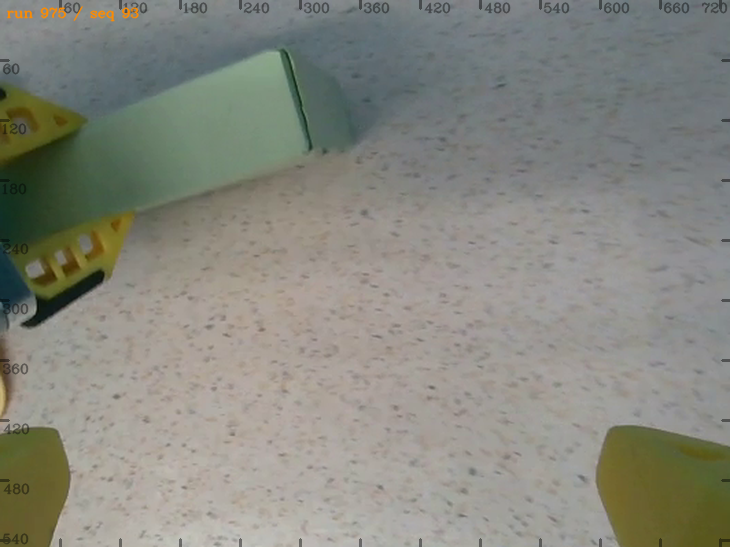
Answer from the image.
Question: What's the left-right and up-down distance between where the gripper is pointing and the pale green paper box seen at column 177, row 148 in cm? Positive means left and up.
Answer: 5.9, 1.6

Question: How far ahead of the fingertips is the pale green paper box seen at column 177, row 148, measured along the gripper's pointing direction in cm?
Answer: 14.0

